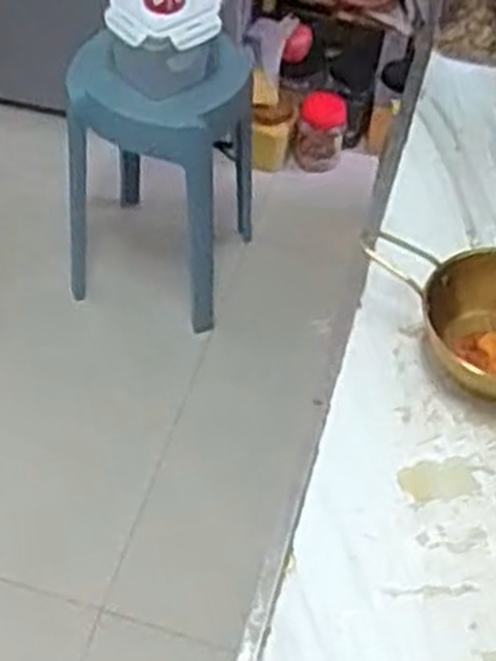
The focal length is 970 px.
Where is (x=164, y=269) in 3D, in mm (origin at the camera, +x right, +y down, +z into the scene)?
(-162, -117, 1877)

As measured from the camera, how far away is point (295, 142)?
212.4 cm

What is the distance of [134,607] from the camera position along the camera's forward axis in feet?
5.129

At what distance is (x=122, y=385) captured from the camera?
71.62 inches

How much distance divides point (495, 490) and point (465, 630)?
12.0cm

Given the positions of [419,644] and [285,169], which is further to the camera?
[285,169]

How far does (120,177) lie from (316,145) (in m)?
0.466

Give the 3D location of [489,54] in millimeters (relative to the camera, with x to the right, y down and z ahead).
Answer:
(264, -301, 1079)

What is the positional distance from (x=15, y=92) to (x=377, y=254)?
153.6cm

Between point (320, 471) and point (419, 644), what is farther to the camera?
point (320, 471)

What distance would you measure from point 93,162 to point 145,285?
0.261 metres

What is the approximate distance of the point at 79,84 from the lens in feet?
5.036

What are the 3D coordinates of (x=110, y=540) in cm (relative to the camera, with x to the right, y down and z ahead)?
(-26.3, 40.0, 184.1)

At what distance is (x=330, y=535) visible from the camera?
700 mm

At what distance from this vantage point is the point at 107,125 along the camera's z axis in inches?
62.61

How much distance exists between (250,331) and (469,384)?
1022mm

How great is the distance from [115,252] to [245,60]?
1.731ft

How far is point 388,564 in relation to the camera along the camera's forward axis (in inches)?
27.18

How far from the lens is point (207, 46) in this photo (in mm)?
1477

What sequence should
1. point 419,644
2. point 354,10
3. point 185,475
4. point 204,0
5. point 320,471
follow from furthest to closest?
point 354,10 → point 185,475 → point 204,0 → point 320,471 → point 419,644

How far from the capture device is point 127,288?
1.871m

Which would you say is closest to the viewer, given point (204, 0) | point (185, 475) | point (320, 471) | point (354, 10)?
point (320, 471)

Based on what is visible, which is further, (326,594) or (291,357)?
(291,357)
